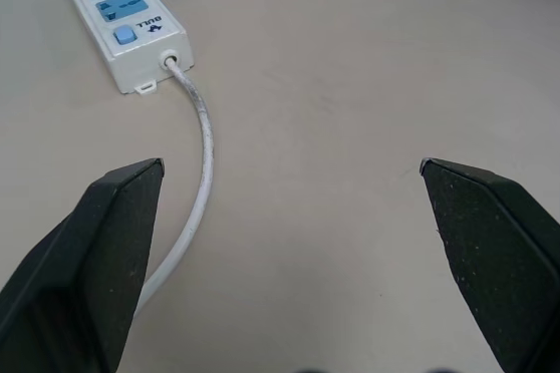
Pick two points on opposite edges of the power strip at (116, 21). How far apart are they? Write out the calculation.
True size: about 5.1 cm
Endpoints: (92, 35), (158, 0)
Apparent size = sqrt((158 - 92)^2 + (35 - 0)^2) = 75 px
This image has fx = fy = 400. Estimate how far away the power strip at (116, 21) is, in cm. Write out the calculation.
Distance from the camera = focal length * true size / apparent size = 400 * 5.1 / 75 = 27.2 cm
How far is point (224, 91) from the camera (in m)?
0.254
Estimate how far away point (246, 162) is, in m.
0.218
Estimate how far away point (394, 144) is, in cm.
22.0
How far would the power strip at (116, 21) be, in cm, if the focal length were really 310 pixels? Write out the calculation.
Distance from the camera = focal length * true size / apparent size = 310 * 5.1 / 75 = 21.1 cm
